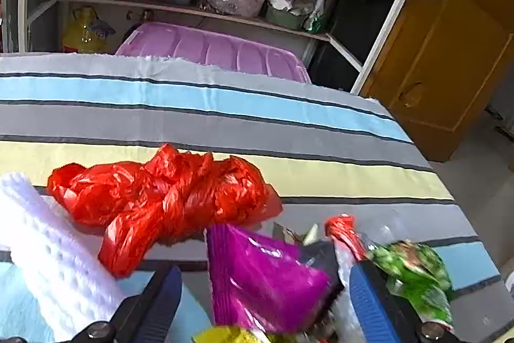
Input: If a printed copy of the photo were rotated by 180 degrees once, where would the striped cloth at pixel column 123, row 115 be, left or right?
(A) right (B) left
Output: (A)
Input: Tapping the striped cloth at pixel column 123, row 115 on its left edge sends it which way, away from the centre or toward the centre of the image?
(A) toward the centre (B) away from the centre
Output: (A)
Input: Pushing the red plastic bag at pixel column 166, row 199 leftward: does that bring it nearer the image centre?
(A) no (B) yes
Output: (A)
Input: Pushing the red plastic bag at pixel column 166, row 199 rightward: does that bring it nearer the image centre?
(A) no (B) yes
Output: (B)
